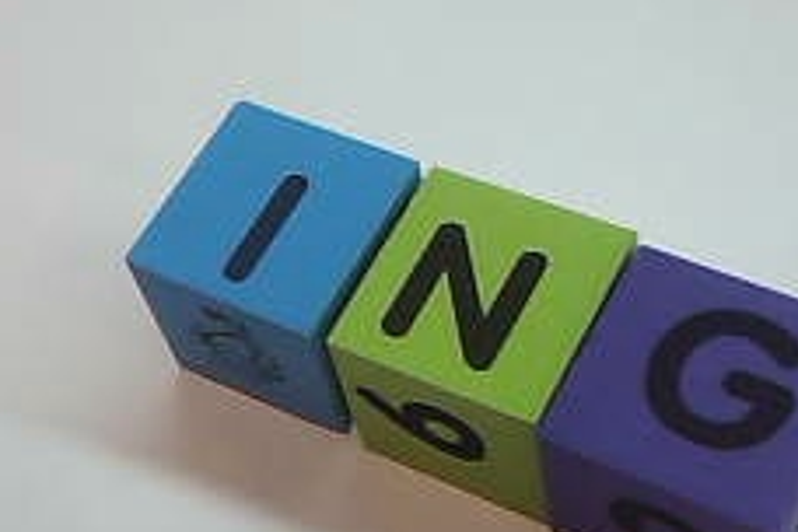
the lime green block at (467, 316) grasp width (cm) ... 5
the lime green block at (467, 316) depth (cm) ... 33
